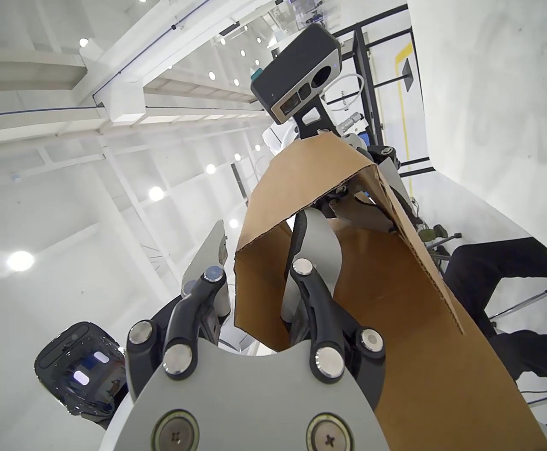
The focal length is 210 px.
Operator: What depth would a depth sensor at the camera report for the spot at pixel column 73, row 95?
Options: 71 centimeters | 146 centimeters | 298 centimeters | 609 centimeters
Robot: 298 centimeters
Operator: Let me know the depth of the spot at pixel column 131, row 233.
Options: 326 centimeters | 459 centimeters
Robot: 326 centimeters
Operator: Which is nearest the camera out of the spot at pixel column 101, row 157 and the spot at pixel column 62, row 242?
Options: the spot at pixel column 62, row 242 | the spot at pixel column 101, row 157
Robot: the spot at pixel column 62, row 242
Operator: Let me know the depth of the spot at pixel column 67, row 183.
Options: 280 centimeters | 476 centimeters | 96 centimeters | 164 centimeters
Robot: 280 centimeters
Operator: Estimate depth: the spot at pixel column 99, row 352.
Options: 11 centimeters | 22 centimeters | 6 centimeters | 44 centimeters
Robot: 44 centimeters
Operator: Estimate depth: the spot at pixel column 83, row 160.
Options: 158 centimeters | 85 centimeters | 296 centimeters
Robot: 296 centimeters
